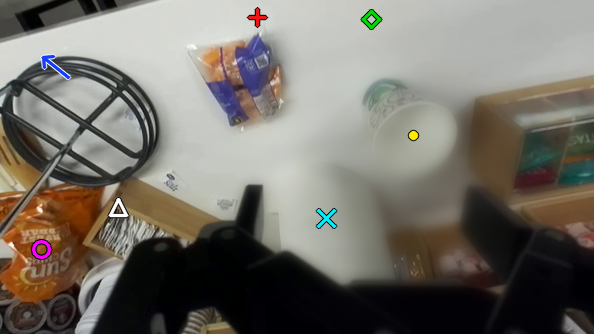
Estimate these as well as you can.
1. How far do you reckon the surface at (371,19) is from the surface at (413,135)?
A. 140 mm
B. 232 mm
A
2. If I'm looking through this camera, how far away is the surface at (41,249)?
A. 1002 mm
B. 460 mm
B
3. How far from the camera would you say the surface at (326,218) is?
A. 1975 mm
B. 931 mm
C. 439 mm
C
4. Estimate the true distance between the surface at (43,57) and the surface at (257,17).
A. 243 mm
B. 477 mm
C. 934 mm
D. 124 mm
A
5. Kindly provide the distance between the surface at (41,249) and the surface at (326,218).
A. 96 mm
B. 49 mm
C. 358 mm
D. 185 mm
C
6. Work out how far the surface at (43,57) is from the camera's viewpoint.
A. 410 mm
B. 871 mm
A
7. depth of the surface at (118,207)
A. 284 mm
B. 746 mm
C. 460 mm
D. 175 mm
C
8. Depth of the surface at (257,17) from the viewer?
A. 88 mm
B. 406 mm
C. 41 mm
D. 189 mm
B
